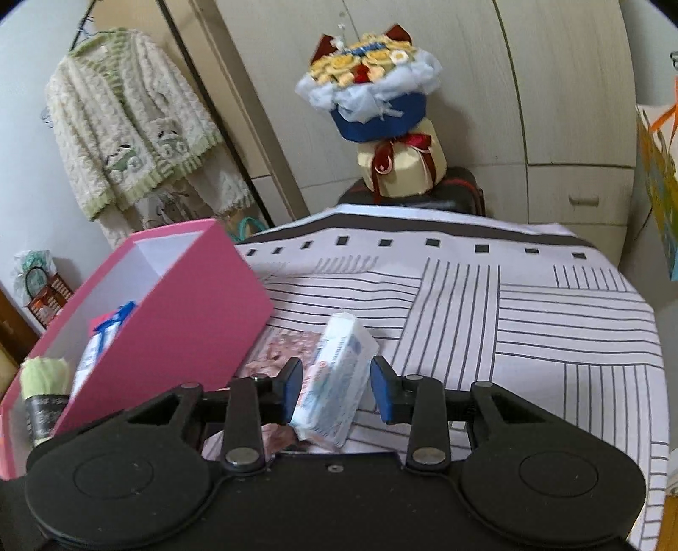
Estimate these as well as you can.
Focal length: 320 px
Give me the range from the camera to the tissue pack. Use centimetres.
That's 18.2 centimeters.
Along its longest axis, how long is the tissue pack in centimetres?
My estimate is 8.2 centimeters.
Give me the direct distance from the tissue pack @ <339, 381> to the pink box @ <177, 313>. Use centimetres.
Just about 12.7 centimeters.
